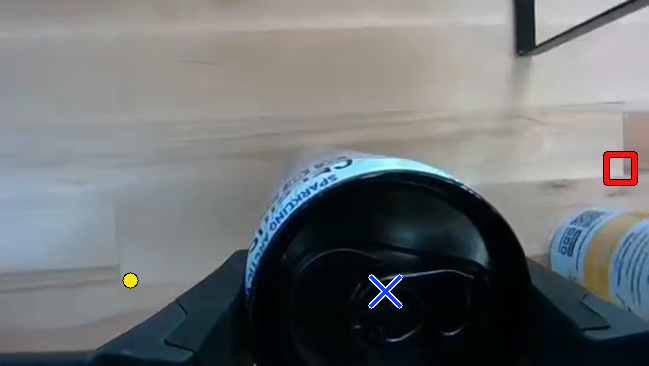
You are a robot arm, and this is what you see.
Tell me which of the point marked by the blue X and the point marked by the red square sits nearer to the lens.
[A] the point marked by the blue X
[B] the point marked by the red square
[A]
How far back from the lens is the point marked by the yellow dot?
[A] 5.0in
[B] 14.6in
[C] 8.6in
[C]
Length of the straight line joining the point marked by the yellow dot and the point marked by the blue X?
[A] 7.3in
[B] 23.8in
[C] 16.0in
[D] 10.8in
[A]
